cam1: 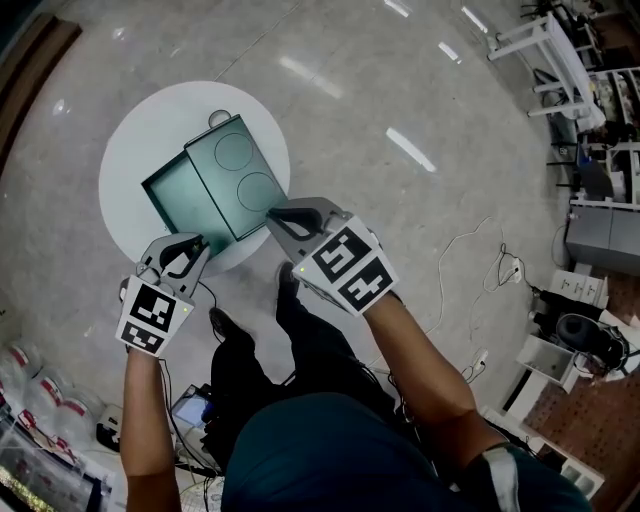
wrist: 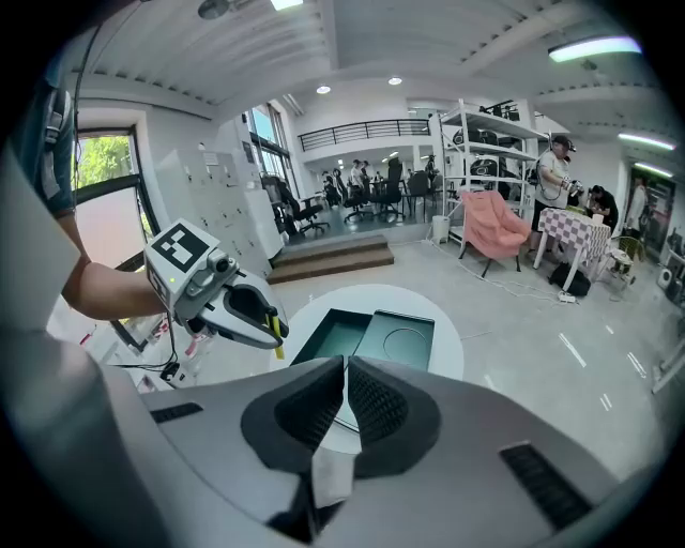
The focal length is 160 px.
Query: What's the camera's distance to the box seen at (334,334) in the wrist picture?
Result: 0.50 m
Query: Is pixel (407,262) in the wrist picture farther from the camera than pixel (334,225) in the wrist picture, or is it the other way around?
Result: Pixel (334,225) in the wrist picture
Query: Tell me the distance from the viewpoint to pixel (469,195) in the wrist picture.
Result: 1.84 m
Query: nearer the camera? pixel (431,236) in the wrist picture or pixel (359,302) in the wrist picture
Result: Pixel (359,302) in the wrist picture
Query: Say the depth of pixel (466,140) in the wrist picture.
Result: 1.59 m
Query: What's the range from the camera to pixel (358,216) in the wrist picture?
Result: 4.28 m
